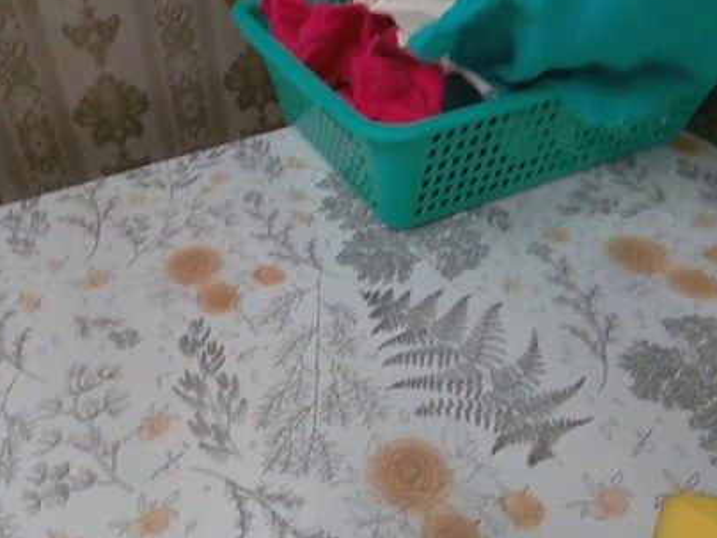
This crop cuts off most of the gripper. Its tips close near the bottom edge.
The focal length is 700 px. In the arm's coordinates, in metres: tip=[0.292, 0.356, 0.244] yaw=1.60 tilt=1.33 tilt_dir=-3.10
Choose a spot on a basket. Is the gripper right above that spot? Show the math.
Basket: at (435, 167)
Going straight down, the gripper lands: below the image
Gap right in the image ≈ 0.082 m
Gap up in the image ≈ 0.341 m
Image right, in the arm's axes = (cos(yaw), sin(yaw)) = (cos(1.60), sin(1.60)) = (-0.029, 1.000)
Image up, in the arm's axes = (-sin(yaw), cos(yaw)) = (-1.000, -0.029)
Move = gap right · image right + gap up · image up = 0.082 · (-0.029, 1.000) + 0.341 · (-1.000, -0.029) = (-0.343, 0.072) m
Target = tip + move = (0.292, 0.356) + (-0.343, 0.072) = (-0.051, 0.428) m
Length of the move = √((-0.343)² + 0.072²) = 0.350 m
Lined up (within 0.02 m)? 0.350 ≥ 0.02, so no
